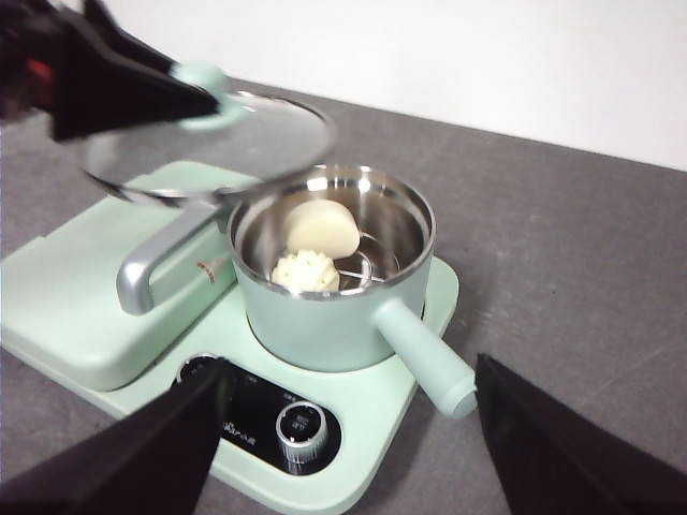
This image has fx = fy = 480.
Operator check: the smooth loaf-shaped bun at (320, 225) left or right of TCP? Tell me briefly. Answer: From what I can see, left.
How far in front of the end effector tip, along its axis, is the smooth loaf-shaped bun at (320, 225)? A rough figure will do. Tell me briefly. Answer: That'd be 271 mm.
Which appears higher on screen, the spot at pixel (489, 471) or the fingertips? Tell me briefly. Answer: The fingertips are higher in the picture.
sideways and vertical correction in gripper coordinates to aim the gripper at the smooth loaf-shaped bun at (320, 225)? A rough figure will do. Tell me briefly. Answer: The gripper should go 26 mm left and 47 mm down.
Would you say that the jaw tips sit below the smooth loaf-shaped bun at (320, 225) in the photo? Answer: Yes.
